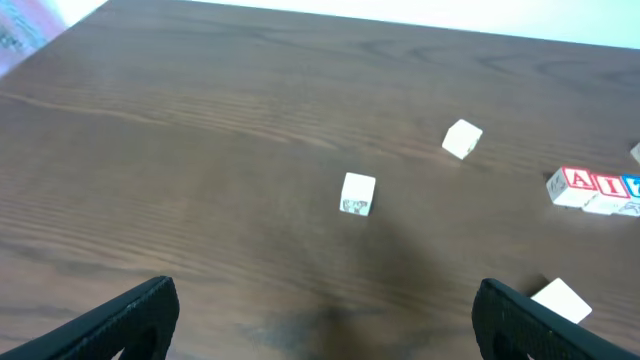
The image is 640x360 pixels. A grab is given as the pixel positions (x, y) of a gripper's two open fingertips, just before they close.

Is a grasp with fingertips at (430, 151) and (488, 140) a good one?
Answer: Yes

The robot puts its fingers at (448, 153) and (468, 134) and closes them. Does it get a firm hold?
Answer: Yes

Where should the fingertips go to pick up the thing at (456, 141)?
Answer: [[432, 130], [485, 160]]

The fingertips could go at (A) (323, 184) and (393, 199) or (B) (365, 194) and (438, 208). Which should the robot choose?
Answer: A

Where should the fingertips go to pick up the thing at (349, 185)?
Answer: [[332, 194], [380, 204]]

